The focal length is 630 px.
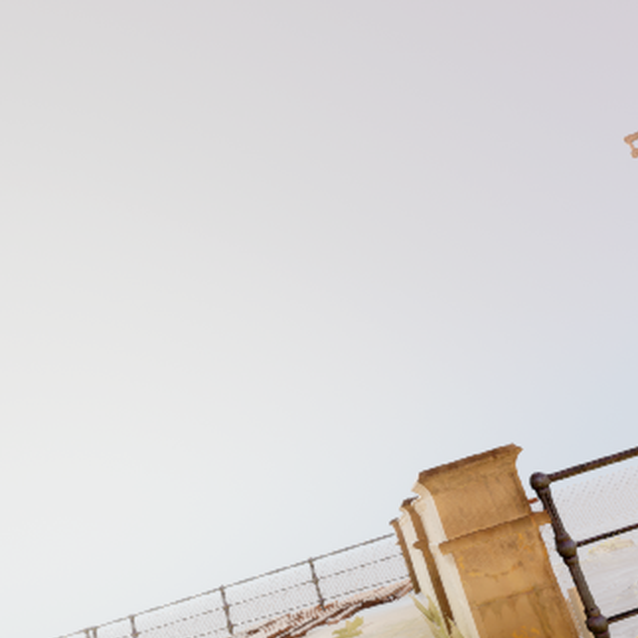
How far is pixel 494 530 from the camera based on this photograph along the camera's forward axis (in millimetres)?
3068

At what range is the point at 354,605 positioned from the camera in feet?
33.3

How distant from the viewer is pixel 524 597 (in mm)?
3010

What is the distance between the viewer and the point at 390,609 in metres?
8.98

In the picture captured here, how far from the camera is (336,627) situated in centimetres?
883

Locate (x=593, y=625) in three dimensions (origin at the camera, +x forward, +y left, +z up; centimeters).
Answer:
(302, -134, -150)

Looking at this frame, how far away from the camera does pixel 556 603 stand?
299 cm

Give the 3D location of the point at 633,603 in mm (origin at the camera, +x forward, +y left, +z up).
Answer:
(41601, -21135, -19201)

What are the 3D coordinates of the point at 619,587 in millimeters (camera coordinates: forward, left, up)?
(48946, -23748, -21320)

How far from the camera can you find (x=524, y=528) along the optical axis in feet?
10.0

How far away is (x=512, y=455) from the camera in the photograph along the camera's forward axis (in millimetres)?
3198

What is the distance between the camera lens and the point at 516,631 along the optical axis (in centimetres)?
296
